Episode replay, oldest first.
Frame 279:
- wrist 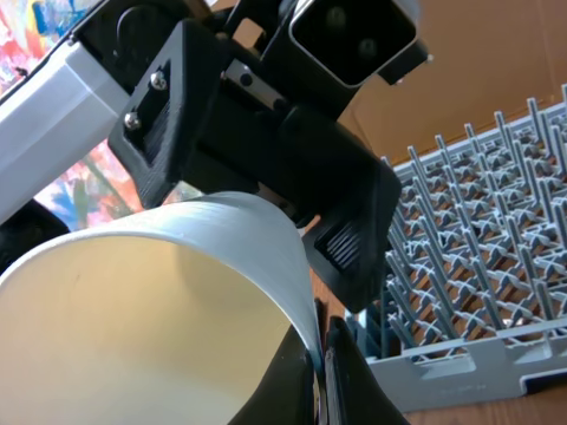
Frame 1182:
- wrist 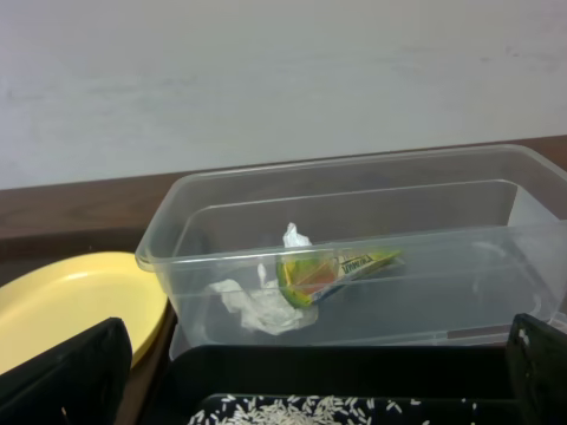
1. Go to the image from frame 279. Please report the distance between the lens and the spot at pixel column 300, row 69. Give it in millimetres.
182mm
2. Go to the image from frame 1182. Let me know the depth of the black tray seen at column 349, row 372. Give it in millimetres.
255mm
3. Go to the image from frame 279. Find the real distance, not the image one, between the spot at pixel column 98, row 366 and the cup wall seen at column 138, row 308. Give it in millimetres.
20mm
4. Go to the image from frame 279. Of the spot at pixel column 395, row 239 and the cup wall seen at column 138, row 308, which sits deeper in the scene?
The spot at pixel column 395, row 239
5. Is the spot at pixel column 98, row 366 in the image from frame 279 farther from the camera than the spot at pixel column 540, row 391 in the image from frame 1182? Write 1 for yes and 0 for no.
1
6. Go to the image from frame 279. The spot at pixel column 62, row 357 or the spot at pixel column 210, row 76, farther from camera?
The spot at pixel column 210, row 76
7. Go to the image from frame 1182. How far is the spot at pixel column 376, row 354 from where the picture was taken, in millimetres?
246mm
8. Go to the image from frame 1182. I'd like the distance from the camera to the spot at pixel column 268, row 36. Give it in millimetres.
531mm
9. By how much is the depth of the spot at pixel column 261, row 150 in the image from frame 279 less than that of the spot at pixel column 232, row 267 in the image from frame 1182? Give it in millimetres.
58mm
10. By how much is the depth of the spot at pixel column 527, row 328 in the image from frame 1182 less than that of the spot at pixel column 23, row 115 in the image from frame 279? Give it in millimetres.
165mm
